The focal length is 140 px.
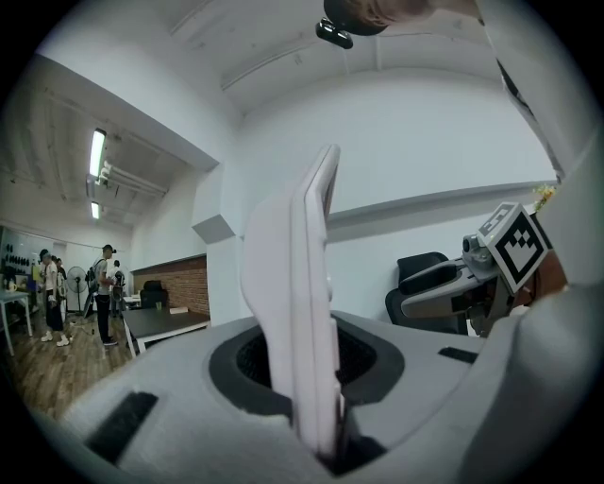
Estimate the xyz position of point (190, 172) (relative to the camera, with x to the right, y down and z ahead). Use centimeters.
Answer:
(-173.2, -106.7, 175.7)

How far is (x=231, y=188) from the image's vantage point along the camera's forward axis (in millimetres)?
1077

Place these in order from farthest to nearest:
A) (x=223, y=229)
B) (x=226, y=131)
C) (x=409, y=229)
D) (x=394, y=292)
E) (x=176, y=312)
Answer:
(x=176, y=312), (x=226, y=131), (x=223, y=229), (x=409, y=229), (x=394, y=292)

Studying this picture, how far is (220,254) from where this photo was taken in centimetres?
109.3

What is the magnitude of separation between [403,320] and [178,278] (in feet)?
8.436

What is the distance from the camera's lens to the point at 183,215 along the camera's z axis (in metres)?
1.595

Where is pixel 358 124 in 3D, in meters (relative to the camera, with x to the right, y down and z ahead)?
(0.424, -0.872, 0.845)

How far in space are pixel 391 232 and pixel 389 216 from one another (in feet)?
0.353

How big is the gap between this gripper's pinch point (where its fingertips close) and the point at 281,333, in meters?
0.056

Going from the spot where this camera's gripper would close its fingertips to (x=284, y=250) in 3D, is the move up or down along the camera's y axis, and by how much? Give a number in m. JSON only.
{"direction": "up", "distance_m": 0.049}

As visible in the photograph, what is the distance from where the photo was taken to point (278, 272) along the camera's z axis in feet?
0.223

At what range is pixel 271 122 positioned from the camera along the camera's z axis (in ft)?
3.914

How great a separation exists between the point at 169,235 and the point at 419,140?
3.037m

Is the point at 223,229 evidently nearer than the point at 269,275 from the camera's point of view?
No

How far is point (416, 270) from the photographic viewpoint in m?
0.645

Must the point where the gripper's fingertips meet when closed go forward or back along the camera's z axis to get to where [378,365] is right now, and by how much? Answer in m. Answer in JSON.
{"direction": "back", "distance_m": 0.067}

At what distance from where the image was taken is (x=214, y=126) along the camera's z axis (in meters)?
1.009

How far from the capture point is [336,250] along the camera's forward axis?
37.01 inches

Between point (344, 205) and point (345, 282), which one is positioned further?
point (345, 282)

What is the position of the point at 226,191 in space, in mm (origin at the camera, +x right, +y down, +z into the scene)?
(-596, -392, 1016)

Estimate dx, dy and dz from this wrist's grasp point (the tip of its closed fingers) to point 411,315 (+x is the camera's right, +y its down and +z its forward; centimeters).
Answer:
(13.1, 4.1, 3.2)

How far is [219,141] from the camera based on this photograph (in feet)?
3.521

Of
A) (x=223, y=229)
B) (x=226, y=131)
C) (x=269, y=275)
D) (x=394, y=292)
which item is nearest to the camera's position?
(x=269, y=275)

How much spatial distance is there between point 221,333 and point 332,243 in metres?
0.923

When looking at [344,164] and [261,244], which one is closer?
[261,244]

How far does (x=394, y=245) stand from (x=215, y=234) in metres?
1.340

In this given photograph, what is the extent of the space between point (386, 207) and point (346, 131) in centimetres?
62.8
